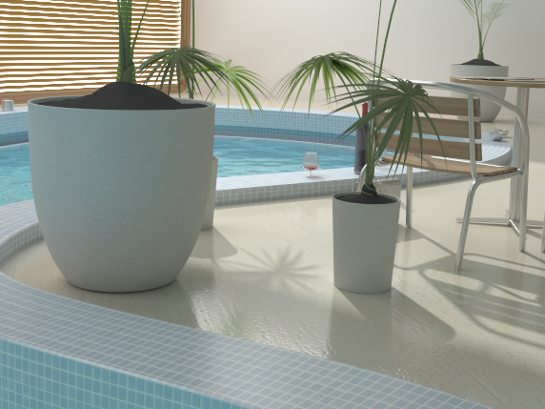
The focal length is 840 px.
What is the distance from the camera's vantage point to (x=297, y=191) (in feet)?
15.6

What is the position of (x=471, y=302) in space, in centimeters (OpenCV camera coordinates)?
(69, 34, 296)

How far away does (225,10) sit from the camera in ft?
41.0

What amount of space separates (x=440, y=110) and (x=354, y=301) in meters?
0.96

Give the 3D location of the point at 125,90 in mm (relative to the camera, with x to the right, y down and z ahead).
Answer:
(-508, -395, 2890)

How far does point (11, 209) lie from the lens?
3841 mm

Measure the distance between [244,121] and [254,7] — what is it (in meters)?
3.25

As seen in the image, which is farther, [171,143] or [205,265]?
[205,265]

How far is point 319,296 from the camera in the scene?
2968 mm

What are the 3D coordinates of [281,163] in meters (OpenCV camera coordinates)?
(0.08, -0.38, 7.78)

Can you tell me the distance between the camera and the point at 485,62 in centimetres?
957

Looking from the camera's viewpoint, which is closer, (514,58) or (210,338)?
(210,338)

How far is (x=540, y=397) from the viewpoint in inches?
86.8

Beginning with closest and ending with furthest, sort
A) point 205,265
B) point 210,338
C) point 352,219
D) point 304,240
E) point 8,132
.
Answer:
1. point 210,338
2. point 352,219
3. point 205,265
4. point 304,240
5. point 8,132

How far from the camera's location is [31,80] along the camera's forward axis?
34.7 ft

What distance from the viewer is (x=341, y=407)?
6.27ft

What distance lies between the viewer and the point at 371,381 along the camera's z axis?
2057mm

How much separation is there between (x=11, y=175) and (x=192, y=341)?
15.8 ft

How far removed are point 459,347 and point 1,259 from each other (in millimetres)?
1747

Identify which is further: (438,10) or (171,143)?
(438,10)

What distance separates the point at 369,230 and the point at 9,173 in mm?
4531

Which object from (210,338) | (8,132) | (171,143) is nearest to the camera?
(210,338)

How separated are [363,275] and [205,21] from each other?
33.6 ft
